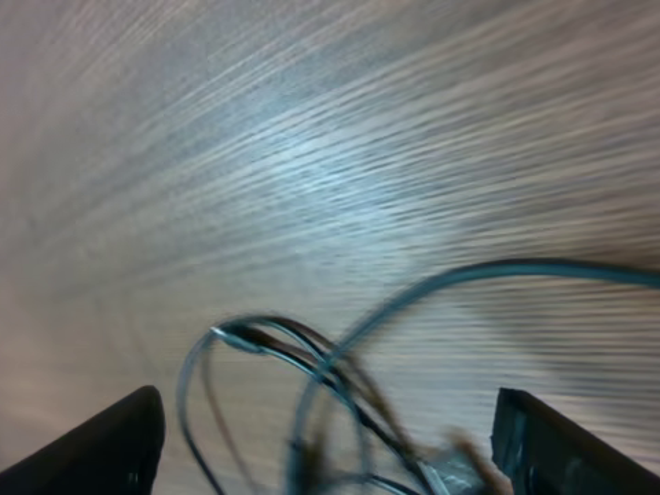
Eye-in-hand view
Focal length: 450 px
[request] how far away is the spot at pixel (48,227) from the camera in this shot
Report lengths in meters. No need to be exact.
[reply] About 0.29 m
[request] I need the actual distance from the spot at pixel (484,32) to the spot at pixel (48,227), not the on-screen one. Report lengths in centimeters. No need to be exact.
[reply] About 28 cm
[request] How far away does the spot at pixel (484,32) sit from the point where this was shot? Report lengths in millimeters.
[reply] About 117 mm
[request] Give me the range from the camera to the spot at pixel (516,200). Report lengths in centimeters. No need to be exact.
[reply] About 12 cm
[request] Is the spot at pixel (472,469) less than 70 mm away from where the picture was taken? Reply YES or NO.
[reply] NO
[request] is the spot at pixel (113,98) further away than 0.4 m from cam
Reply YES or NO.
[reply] NO
